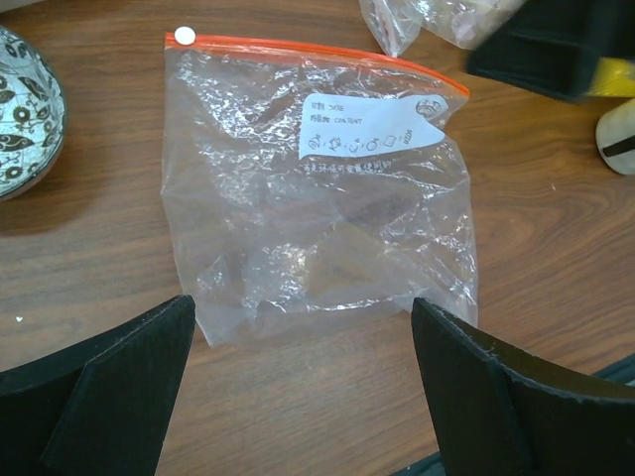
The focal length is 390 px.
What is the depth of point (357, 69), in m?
0.351
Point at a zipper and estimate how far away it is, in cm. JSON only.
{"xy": [205, 42], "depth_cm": 32.2}
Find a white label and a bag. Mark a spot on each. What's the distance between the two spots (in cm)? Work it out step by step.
White label: pixel (342, 126), depth ≈ 34.1 cm
Bag: pixel (316, 188), depth ≈ 33.4 cm
Difference across the image ≈ 6.1 cm
Depth difference = 34.1 - 33.4 = 0.7 cm
Distance = sqrt(difference across the image^2 + depth difference^2) = sqrt(6.1^2 + 0.7^2) = 6.1 cm
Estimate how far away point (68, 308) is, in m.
0.258
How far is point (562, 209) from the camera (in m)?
0.431
